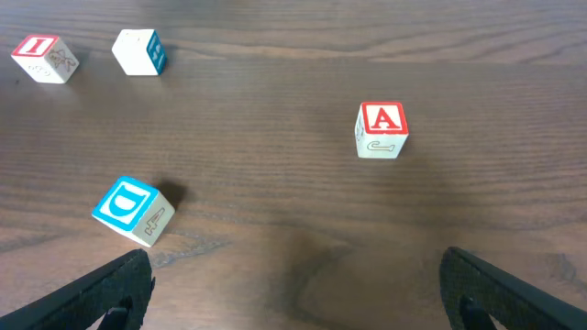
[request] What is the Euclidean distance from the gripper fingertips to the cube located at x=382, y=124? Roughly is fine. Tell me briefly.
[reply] Looks like 0.14 m.
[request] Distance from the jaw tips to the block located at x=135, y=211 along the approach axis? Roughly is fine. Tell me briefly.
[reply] 0.07 m.
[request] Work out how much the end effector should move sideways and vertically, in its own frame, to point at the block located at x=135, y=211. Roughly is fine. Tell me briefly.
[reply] The gripper should go 0.09 m left and 0.03 m down.
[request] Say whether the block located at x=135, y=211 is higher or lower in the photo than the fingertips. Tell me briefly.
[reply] The block located at x=135, y=211 is higher in the photo.
